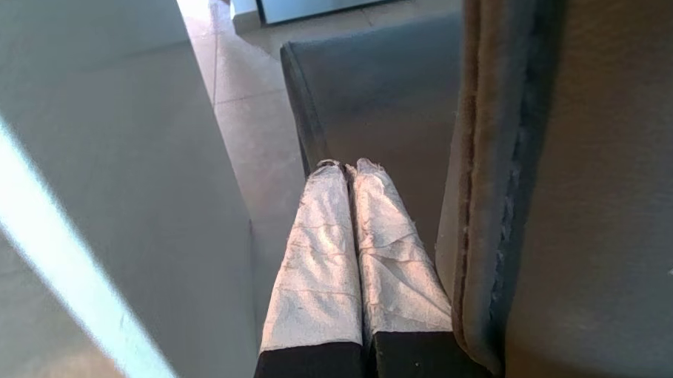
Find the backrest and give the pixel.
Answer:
[630,192]

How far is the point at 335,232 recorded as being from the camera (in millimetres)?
99

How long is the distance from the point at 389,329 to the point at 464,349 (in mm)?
12

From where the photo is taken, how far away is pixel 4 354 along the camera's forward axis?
89.0 cm

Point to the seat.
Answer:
(378,95)

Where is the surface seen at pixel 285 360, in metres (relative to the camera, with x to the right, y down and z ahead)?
(-0.008, 0.027, 0.075)

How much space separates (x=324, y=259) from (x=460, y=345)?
0.029 m

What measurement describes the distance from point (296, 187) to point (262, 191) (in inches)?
3.59

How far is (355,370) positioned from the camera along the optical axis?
0.244 ft

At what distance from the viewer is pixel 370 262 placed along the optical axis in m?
0.093

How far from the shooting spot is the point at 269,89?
5.589ft

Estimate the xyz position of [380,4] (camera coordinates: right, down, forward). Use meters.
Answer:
(0.186, -0.799, 2.130)

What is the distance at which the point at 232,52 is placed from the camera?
1930mm

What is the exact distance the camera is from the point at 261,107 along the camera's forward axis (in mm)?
1604

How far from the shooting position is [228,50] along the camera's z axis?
76.52 inches
